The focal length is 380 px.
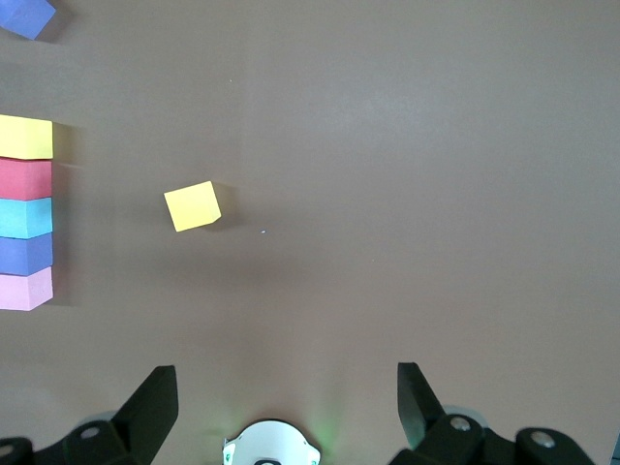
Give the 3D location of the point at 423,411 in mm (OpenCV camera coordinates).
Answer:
(35, 55, 116)

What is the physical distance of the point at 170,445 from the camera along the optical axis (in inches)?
29.18

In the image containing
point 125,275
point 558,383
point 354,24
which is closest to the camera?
point 354,24

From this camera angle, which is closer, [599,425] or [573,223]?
[573,223]

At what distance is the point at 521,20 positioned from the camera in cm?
57.1

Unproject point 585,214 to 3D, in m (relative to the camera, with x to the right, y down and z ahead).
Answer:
(0.469, -0.033, 0.637)

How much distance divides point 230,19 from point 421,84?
0.315 meters

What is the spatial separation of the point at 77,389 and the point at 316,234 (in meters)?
0.552

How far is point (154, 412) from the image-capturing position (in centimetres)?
12.7

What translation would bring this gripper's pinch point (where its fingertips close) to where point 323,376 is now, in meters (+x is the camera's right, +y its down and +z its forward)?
(0.031, 0.209, 0.542)

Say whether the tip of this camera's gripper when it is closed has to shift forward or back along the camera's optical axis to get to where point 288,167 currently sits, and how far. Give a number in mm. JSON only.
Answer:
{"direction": "forward", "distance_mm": 457}

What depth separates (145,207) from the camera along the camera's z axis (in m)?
0.636

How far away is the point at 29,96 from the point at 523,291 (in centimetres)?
89.7

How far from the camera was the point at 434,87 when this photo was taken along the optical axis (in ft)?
1.945

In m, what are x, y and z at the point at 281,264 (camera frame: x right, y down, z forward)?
(-0.054, 0.054, 0.658)

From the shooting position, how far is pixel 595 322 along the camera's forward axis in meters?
0.681

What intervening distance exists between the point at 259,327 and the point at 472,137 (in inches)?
19.40

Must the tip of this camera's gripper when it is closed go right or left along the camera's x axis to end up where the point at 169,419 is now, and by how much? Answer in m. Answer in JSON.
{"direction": "left", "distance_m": 0.044}

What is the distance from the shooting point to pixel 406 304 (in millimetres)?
674

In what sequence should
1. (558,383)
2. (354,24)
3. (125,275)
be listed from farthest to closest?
(558,383) → (125,275) → (354,24)

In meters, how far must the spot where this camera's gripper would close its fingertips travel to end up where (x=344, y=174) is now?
0.490

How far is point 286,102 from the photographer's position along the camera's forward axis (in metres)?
0.598

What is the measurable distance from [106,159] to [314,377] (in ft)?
1.747

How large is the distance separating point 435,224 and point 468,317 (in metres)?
0.187

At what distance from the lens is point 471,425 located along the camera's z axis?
0.102m

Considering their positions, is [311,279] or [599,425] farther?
[599,425]

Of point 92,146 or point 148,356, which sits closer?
point 92,146
